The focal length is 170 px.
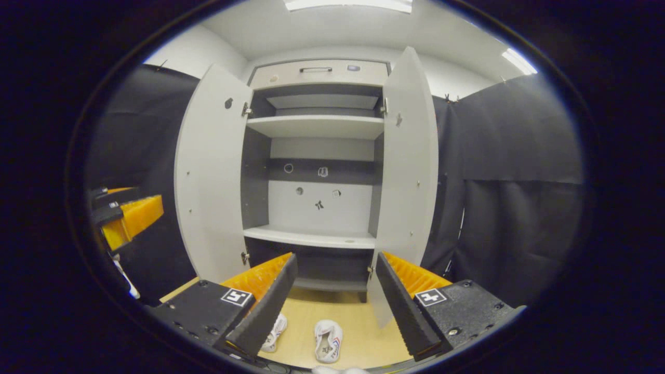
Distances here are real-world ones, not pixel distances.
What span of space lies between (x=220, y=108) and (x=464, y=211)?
1.48 metres

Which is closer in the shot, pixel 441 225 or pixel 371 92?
pixel 371 92

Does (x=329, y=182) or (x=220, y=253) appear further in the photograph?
(x=329, y=182)

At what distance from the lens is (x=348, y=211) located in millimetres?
773

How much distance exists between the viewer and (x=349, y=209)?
772 millimetres

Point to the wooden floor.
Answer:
(358, 332)

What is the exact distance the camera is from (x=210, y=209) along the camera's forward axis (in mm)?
357

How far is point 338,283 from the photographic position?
534mm

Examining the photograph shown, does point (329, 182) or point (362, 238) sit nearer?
point (362, 238)

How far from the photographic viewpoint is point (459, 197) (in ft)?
3.15

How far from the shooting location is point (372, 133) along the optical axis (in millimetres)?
598

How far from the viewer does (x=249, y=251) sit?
0.54 metres

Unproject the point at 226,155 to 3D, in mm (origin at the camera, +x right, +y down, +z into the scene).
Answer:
(-322, -122, 409)

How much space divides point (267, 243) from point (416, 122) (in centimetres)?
79.0

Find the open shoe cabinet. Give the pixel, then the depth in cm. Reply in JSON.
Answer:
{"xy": [316, 156], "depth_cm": 75.3}

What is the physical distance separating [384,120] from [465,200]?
3.187 ft

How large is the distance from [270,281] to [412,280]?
0.10 metres

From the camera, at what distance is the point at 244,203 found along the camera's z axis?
21.54 inches

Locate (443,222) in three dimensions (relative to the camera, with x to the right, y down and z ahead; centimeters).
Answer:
(78.7, 25.2, 99.4)
